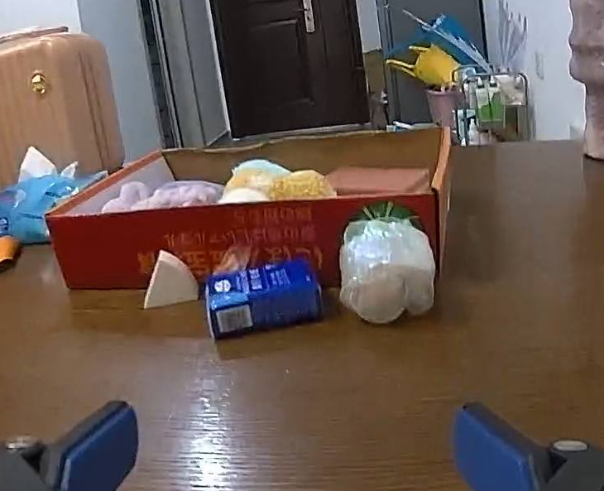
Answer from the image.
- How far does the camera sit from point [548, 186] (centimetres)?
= 61.3
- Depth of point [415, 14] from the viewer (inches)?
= 119.9
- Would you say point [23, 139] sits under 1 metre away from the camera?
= yes
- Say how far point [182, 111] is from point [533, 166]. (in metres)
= 3.854
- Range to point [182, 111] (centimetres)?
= 428.1
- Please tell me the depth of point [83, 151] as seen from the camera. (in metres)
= 0.782
